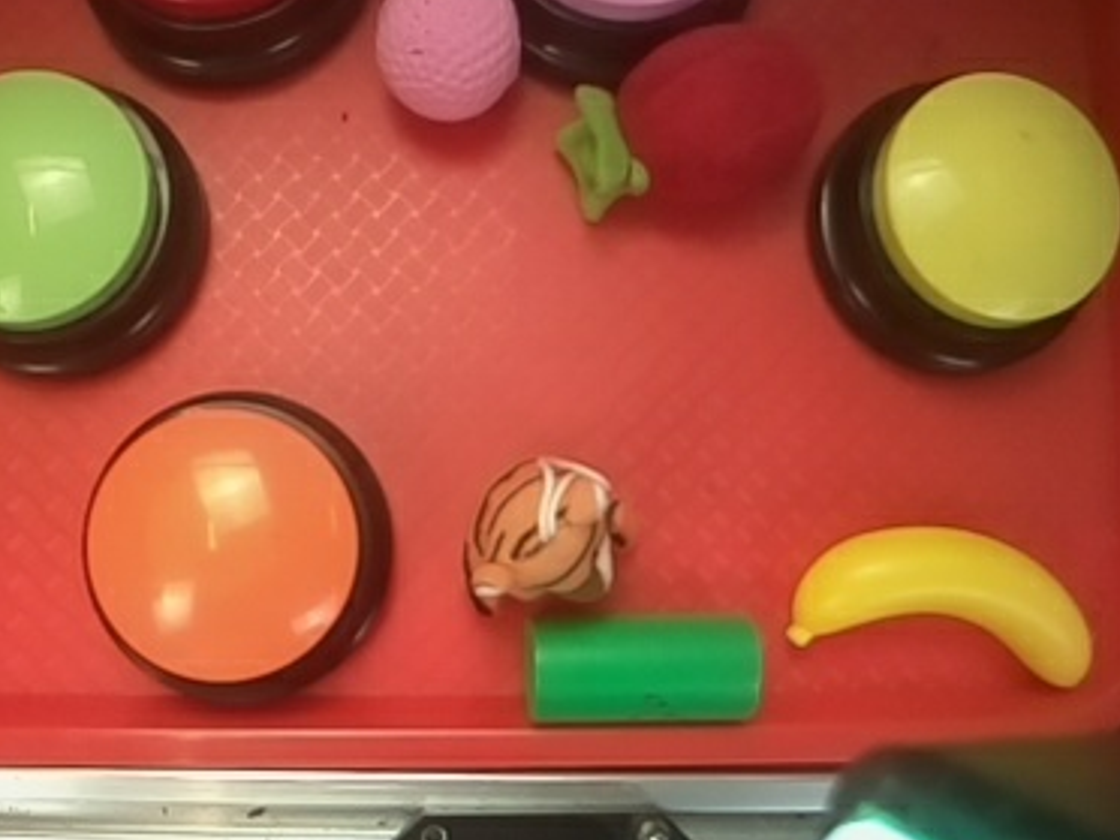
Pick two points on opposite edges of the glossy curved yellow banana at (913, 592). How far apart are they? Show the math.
Actual size ≈ 8.1 cm
Endpoints: (803, 575), (1085, 620)
Size in the image = sqrt((1085 - 803)^2 + (620 - 575)^2) = 286 px
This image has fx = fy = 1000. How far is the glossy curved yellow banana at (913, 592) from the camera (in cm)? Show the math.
Depth = focal length * actual size / size in the image = 1000 * 8.1 / 286 = 28.3 cm
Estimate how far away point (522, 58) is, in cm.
28.8
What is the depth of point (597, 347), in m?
0.291
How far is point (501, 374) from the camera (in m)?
0.290
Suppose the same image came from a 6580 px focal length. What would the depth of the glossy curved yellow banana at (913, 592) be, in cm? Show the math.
Depth = focal length * actual size / size in the image = 6580 * 8.1 / 286 = 186.4 cm
